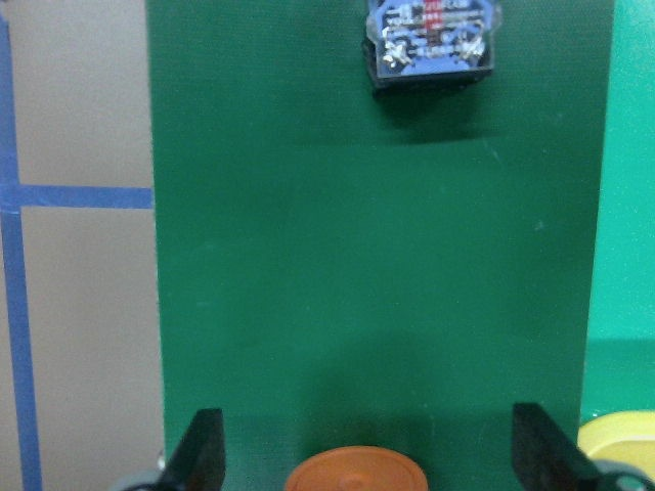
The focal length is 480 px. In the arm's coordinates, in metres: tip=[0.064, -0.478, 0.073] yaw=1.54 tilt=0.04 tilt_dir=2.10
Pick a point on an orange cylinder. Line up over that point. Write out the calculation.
Orange cylinder: at (352, 473)
Going straight down, the gripper lands at: (362, 406)
Error right in the image ≈ -0.004 m
Error up in the image ≈ -0.022 m
Image right, in the arm's axes = (cos(yaw), sin(yaw)) = (cos(1.54), sin(1.54)) = (0.031, 1.000)
Image up, in the arm's axes = (-sin(yaw), cos(yaw)) = (-1.000, 0.031)
Move = error right × image right + error up × image up = -0.004 × (0.031, 1.000) + (-0.022) × (-1.000, 0.031) = (0.022, -0.005) m
Goal = tip + move = (0.064, -0.478) + (0.022, -0.005) = (0.086, -0.483) m
Length of the move = √(0.022² + (-0.005)²) = 0.023 m
Already lined up (within 0.02 m)? 0.023 ≥ 0.02, so no
